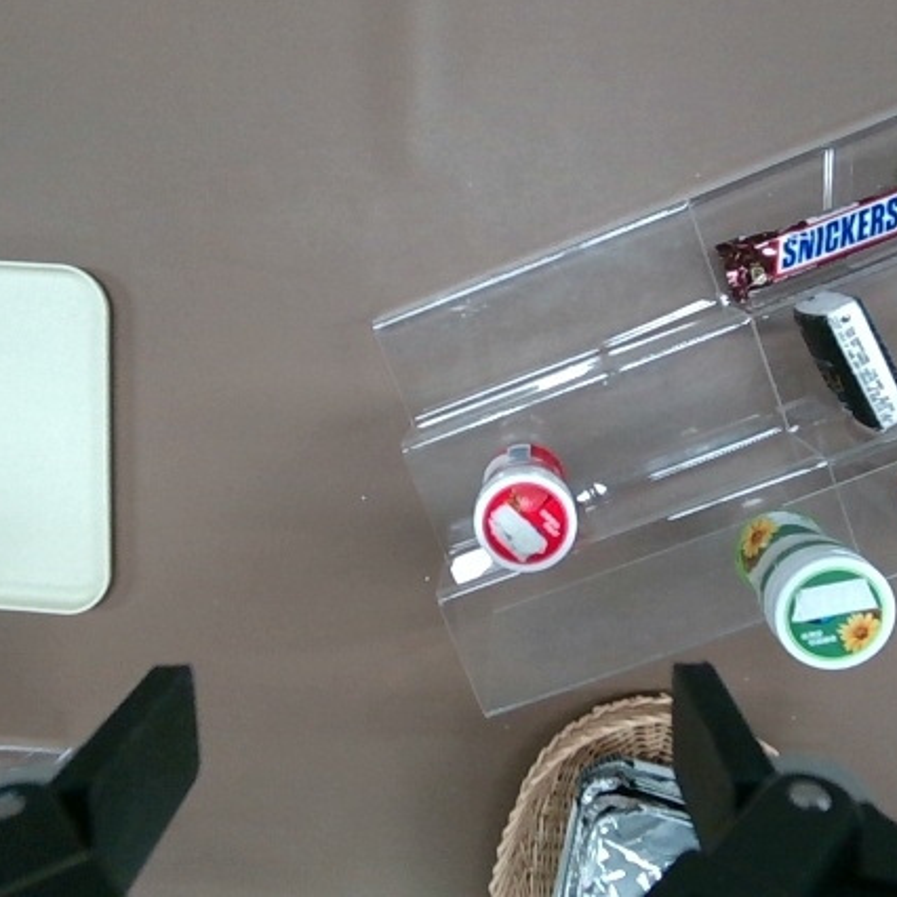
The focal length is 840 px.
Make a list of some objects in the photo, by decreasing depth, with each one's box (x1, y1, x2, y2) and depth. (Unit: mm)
- wicker basket: [489, 693, 672, 897], 583 mm
- silver foil package: [554, 758, 697, 897], 532 mm
- white bottle red lid: [474, 444, 579, 573], 394 mm
- white bottle green lid: [737, 512, 897, 670], 341 mm

